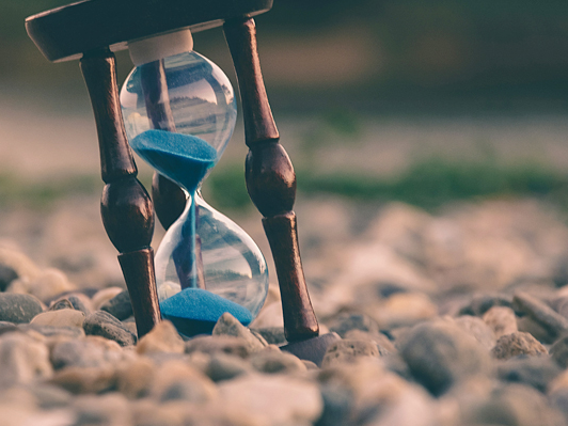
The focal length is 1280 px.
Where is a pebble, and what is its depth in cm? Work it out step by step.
Pixel: (269, 400)
Edges: (219, 400), (322, 401)
Apparent span = sqrt((322 - 219)^2 + (401 - 400)^2) = 103 px
Real span: about 2.8 cm
Distance = focal length * real span / apparent span = 1280 * 2.8 / 103 = 34.8 cm
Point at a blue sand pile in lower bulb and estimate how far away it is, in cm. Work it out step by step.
Pixel: (200, 311)
Edges: (161, 310), (250, 312)
Apparent span = sqrt((250 - 161)^2 + (312 - 310)^2) = 89 px
Real span: about 3.1 cm
Distance = focal length * real span / apparent span = 1280 * 3.1 / 89 = 44.6 cm
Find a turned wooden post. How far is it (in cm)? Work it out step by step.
Pixel: (269, 182)
Edges: (237, 21), (304, 338)
Apparent span = sqrt((304 - 237)^2 + (338 - 21)^2) = 324 px
Real span: about 11.2 cm
Distance = focal length * real span / apparent span = 1280 * 11.2 / 324 = 44.2 cm
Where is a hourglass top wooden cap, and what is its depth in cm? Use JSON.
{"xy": [155, 10], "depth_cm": 42.2}
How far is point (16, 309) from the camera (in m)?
0.470
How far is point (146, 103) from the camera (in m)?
0.438
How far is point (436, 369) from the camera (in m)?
0.367
